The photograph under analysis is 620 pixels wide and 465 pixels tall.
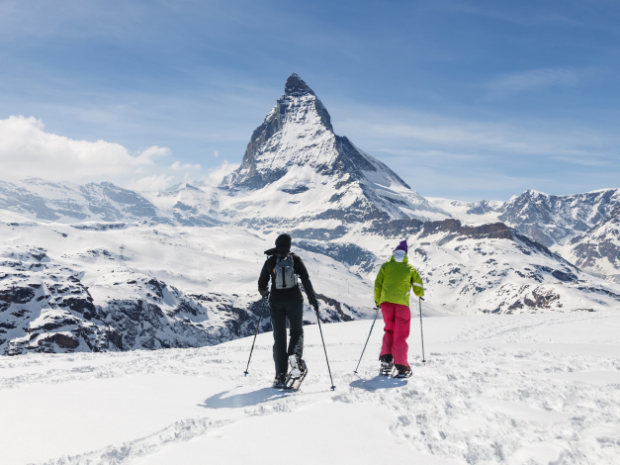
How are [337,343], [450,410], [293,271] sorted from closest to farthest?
1. [450,410]
2. [293,271]
3. [337,343]

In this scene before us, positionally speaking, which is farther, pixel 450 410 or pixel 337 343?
pixel 337 343

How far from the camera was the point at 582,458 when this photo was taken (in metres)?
5.11

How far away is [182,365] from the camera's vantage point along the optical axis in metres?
11.9

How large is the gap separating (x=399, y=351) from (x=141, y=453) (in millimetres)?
6422

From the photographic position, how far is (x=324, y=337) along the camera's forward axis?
68.4ft

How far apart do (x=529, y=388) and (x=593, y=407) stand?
3.96 feet

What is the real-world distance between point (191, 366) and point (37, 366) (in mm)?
4274

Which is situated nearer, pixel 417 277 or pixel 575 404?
pixel 575 404

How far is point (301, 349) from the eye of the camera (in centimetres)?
952

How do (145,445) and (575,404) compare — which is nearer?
(145,445)

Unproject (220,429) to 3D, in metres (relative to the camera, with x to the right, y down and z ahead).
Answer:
(-1.18, 2.59, 5.94)

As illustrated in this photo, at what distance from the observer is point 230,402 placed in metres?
7.83

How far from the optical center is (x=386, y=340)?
10.6 m

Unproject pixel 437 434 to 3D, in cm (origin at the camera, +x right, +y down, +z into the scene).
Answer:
(163, 260, 584)

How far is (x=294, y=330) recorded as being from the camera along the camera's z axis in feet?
31.4

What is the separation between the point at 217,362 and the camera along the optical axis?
13.1m

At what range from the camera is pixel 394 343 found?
10487mm

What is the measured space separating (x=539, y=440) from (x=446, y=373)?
459 cm

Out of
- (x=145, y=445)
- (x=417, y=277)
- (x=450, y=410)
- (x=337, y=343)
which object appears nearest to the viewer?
(x=145, y=445)

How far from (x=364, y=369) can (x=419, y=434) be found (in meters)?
5.86

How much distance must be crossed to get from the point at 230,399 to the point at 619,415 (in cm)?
613

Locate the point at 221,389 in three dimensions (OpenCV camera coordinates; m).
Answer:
(-1.75, 3.13, 9.03)
